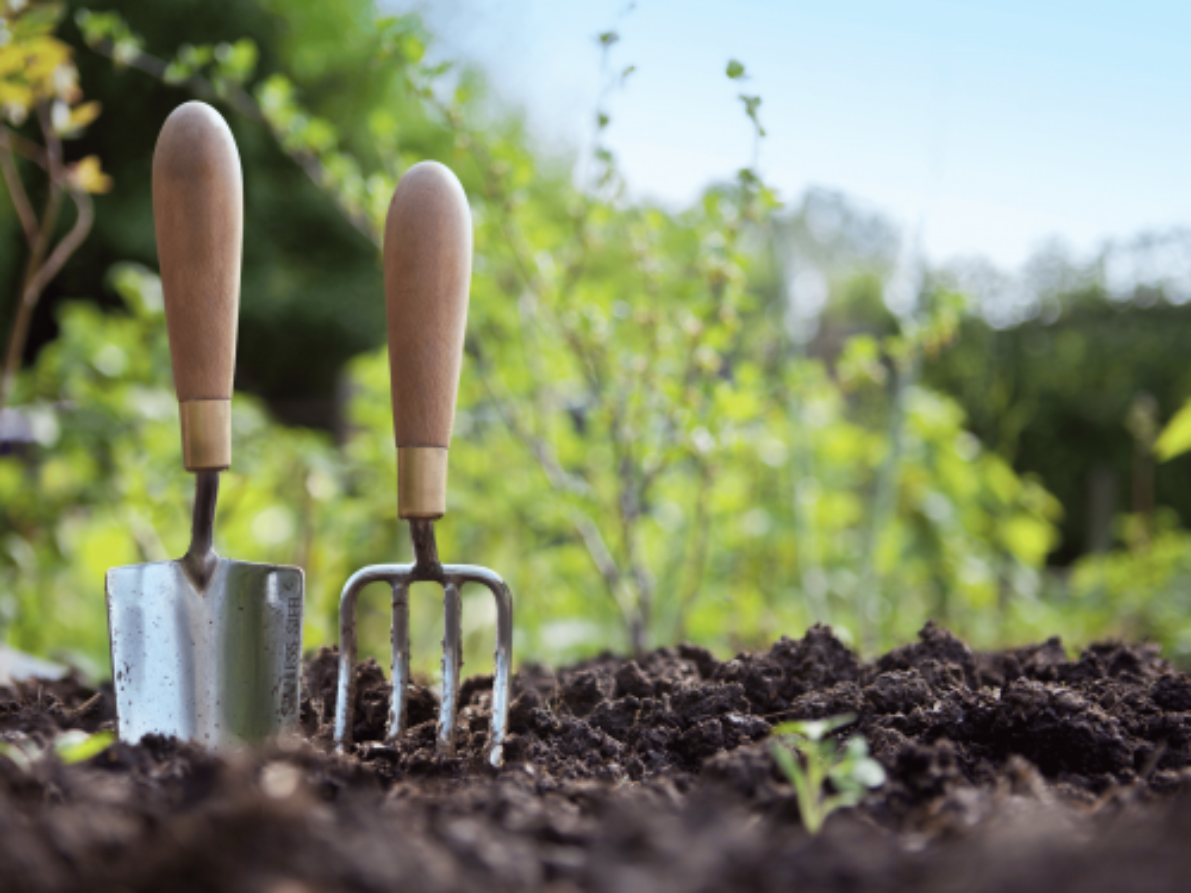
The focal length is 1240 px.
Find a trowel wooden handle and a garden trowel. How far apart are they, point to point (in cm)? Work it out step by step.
Trowel wooden handle: at (201, 275), depth: about 50.7 cm
Garden trowel: at (203, 598), depth: about 53.1 cm
Gap in the image plane: about 13.6 cm
Depth gap = 53.1 - 50.7 = 2.4 cm
Straight-line distance = sqrt(gap in the image plane^2 + depth gap^2) = sqrt(13.6^2 + 2.4^2) = 13.8 cm
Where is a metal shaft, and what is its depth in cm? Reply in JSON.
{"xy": [203, 532], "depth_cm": 53.7}
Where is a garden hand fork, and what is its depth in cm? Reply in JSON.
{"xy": [422, 444], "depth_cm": 49.9}
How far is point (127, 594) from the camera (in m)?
0.524
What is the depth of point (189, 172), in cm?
49.4
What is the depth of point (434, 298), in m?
0.489
